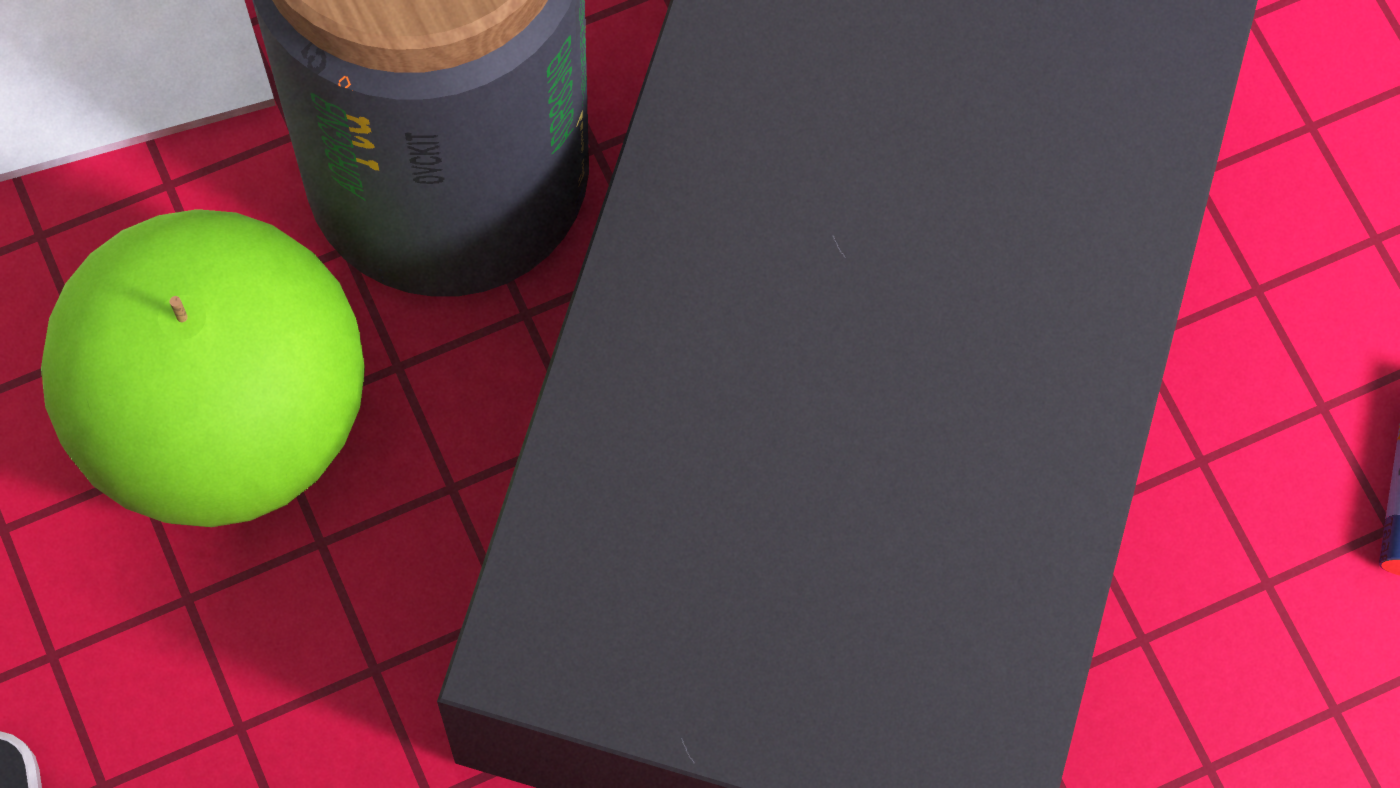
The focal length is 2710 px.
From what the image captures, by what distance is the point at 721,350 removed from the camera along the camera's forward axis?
61.6cm

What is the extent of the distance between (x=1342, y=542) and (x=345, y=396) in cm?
25.1

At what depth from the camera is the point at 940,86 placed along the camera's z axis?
25.15 inches

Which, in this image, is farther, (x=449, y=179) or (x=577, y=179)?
(x=577, y=179)

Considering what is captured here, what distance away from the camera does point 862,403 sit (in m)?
0.613

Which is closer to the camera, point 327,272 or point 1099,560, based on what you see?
point 1099,560

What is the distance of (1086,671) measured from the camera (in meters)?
0.594

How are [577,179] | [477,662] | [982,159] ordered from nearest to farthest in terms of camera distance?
1. [477,662]
2. [982,159]
3. [577,179]

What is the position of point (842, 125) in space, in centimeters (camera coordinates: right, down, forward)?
(3.3, -6.3, 63.5)

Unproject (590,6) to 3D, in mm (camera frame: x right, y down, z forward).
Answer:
(-29, -103, 721)

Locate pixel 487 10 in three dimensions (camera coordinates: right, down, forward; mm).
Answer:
(-44, -80, 562)

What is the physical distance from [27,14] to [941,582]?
0.960 feet

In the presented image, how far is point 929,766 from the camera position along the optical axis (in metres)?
0.586

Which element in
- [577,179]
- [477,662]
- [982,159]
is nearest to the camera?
[477,662]

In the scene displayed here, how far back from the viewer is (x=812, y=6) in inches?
25.39

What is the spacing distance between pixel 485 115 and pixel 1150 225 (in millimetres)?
158

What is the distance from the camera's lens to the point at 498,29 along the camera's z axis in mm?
565

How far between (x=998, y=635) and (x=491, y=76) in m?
0.165

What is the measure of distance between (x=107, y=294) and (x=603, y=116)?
0.151m

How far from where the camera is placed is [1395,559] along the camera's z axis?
66.5 cm

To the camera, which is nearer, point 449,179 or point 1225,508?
point 449,179

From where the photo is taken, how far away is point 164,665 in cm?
66.0

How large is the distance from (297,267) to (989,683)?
0.614ft
